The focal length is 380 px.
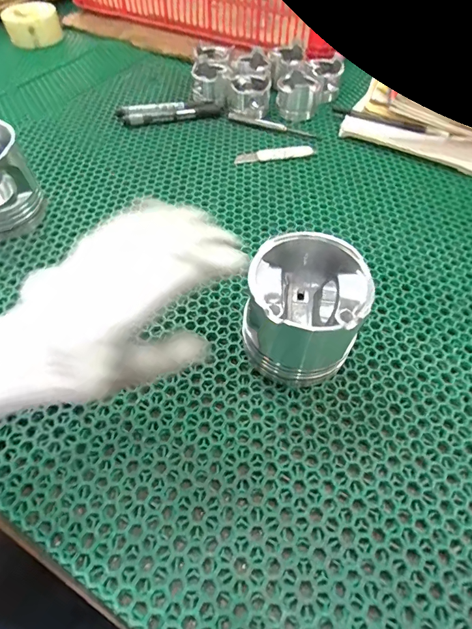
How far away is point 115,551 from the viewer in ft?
0.824

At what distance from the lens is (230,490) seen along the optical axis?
274mm

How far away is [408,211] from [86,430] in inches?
16.56

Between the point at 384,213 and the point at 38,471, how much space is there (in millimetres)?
438

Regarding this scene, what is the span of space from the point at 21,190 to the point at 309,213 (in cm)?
31.9

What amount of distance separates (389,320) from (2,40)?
2.915 feet

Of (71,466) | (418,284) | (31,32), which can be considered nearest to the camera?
(71,466)

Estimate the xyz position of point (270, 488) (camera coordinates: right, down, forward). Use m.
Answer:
(0.025, 0.127, 0.275)

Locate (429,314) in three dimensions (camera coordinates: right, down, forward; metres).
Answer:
(0.188, 0.000, 0.366)

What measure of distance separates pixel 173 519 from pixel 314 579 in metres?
0.101

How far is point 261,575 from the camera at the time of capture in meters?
0.244

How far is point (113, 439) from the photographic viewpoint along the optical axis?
0.294 metres

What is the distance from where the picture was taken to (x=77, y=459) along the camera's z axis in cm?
28.5

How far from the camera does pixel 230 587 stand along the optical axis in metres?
0.241

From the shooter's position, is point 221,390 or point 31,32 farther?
point 31,32

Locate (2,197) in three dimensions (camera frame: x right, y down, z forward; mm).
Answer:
(-248, -124, 399)

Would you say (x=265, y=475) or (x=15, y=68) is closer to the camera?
(x=265, y=475)

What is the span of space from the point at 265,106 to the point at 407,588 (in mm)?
591

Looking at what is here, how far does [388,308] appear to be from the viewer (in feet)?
1.216

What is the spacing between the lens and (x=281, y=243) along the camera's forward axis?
29.6 centimetres

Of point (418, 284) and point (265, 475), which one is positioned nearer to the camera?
point (265, 475)

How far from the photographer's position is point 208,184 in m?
0.478

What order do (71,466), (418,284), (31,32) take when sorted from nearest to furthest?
(71,466) → (418,284) → (31,32)
